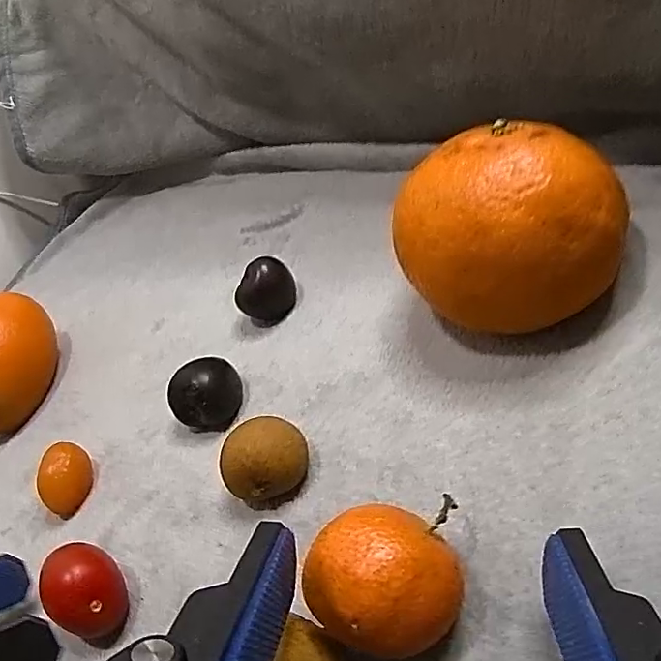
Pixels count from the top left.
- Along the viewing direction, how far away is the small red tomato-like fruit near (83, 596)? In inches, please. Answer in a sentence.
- The small red tomato-like fruit near (83, 596) has a depth from the camera of 6.0in.
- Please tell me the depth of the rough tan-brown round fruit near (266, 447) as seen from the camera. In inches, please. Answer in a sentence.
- From where the picture was taken, the rough tan-brown round fruit near (266, 447) is about 6.6in away.
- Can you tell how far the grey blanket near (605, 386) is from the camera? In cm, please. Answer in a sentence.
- The camera sees the grey blanket near (605, 386) at a depth of 16.3cm.
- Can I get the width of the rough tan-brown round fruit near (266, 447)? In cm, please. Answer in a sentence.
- The true width of the rough tan-brown round fruit near (266, 447) is 2.7cm.
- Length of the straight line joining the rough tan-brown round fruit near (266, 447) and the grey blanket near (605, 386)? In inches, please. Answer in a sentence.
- distance from the rough tan-brown round fruit near (266, 447) to the grey blanket near (605, 386) is roughly 3.9in
